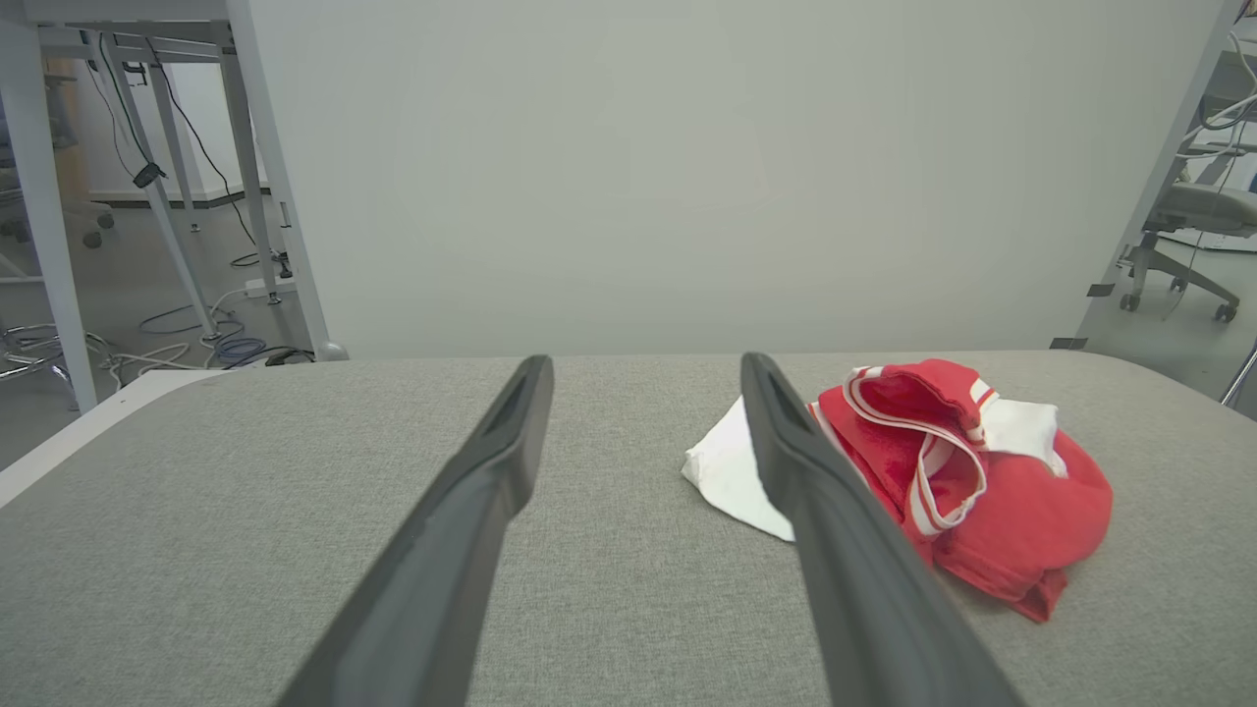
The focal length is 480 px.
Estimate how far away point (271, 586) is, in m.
0.239
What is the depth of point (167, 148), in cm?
200.3
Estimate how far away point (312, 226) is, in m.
0.645
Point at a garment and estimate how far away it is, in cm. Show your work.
Pixel: (943, 491)
Opposite edges: (897, 365), (1066, 584)
Size in pixels = √((1066 - 897)² + (584 - 365)²) = 277 px
Actual size ≈ 14.1 cm
Depth = focal length · actual size / size in pixels = 480 · 14.1 / 277 = 24.4 cm
